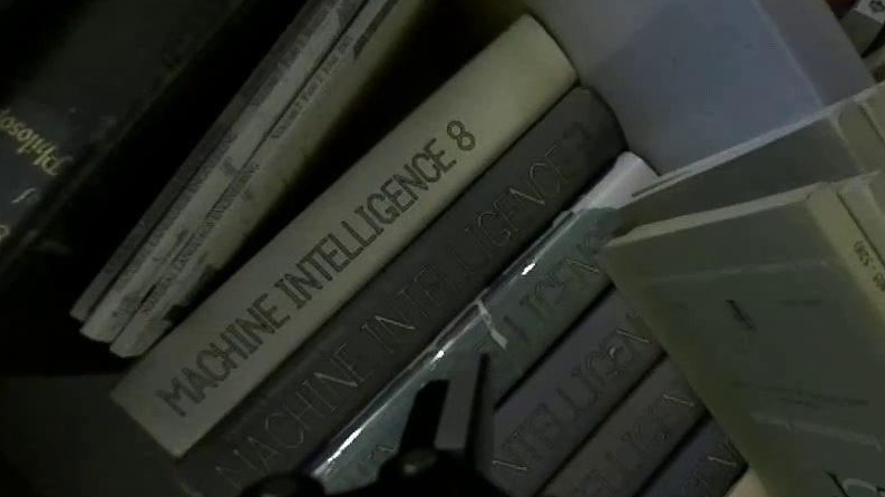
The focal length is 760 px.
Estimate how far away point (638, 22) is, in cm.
30.6
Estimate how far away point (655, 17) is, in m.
0.294
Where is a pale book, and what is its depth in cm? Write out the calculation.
Location: (381, 203)
Opposite edges: (142, 424), (555, 43)
Size in the image = √((555 − 142)² + (424 − 43)²) = 562 px
Actual size ≈ 25.0 cm
Depth = focal length × actual size ÷ size in the image = 760 × 25.0 ÷ 562 = 33.8 cm
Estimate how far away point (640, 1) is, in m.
0.295
